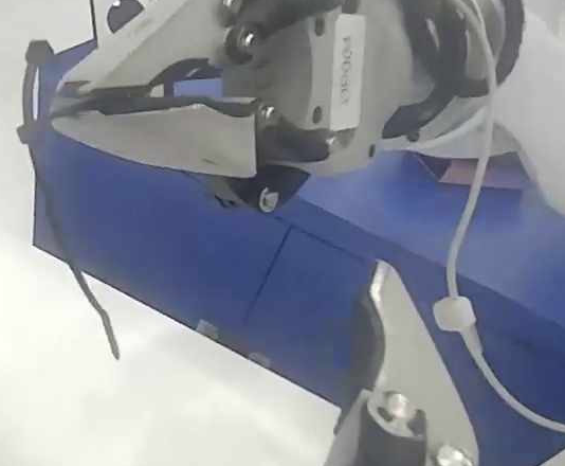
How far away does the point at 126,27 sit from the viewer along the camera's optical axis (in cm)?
12.9

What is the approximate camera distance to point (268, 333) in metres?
0.57

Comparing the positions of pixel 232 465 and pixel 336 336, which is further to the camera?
pixel 336 336

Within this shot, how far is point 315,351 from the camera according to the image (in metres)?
0.57

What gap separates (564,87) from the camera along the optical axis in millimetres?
260

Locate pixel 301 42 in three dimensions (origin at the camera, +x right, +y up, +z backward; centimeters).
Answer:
(0.5, 5.7, -16.2)

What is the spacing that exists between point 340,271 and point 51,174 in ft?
1.09

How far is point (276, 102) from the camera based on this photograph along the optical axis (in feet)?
0.57

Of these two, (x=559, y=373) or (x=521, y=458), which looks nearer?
(x=559, y=373)

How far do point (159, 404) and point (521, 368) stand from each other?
1.031 ft

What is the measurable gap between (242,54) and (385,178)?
1.487 ft

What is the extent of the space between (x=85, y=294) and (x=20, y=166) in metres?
1.39

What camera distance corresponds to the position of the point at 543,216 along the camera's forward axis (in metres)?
0.61

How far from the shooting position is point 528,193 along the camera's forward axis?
0.65m

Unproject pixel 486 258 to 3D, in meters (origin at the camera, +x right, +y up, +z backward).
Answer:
(0.176, -0.024, -0.518)

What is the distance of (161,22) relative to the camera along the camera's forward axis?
0.13 meters
